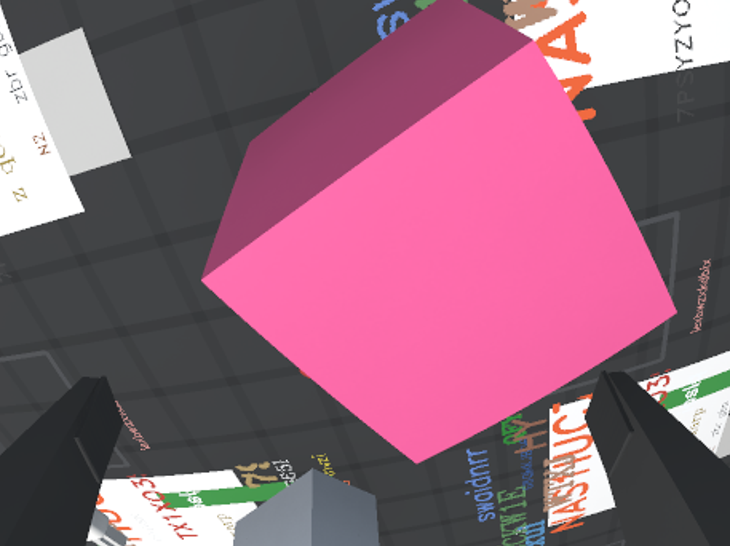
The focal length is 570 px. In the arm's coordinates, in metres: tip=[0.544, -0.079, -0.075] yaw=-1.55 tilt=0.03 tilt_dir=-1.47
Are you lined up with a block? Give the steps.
Block: pixel (309, 543)
Spot straight below the gripper: (353, 407)
Offset right in the picture ≈ -0.016 m
Offset up in the picture ≈ -0.102 m
Picture right, in the arm's axes = (cos(yaw), sin(yaw)) = (cos(-1.55), sin(-1.55)) = (0.021, -1.000)
Picture up, in the arm's axes = (-sin(yaw), cos(yaw)) = (1.000, 0.021)
Move = offset right × picture right + offset up × picture up = -0.016 × (0.021, -1.000) + (-0.102) × (1.000, 0.021) = (-0.102, 0.014) m
Goal = tip + move = (0.544, -0.079) + (-0.102, 0.014) = (0.442, -0.065) m
Distance to move = √((-0.102)² + 0.014²) = 0.103 m
Lined up (within 0.02 m)? 0.103 ≥ 0.02, so no
